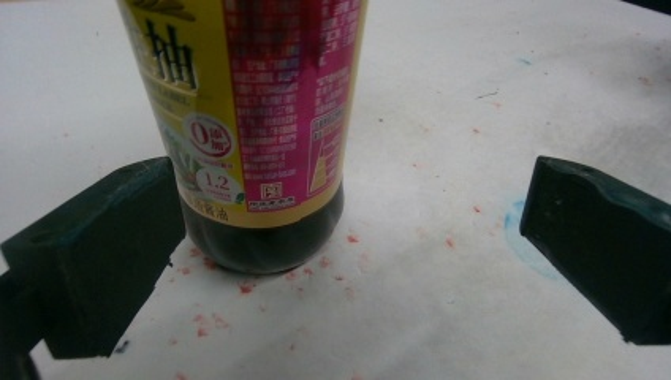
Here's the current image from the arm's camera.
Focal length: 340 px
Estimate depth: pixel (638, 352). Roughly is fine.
Relative to the camera, pixel (638, 352) sits at a depth of 173 mm.
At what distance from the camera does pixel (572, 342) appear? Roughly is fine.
The distance from the camera to pixel (572, 342) is 174 mm.
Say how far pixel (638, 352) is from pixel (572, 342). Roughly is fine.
Between pixel (638, 352) and pixel (572, 342), the distance is 33 mm.
